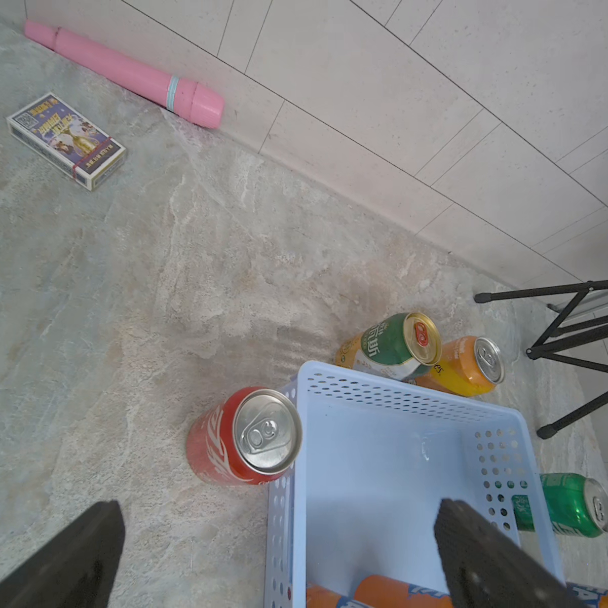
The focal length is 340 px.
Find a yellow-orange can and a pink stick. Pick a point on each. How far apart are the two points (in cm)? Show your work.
Yellow-orange can: at (469, 370), depth ≈ 37.4 cm
Pink stick: at (182, 96), depth ≈ 41.6 cm
Offset in the image plane ≈ 45.2 cm
Depth offset = 41.6 - 37.4 = 4.2 cm
Distance = √(offset in the image plane² + depth offset²) = √(45.2² + 4.2²) = 45.4 cm
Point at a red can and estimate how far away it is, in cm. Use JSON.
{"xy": [246, 435], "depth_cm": 22.4}
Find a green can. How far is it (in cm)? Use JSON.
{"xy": [580, 507], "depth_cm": 37.9}
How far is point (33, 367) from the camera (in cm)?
27.5
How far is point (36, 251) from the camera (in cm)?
30.5
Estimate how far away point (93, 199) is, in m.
0.348
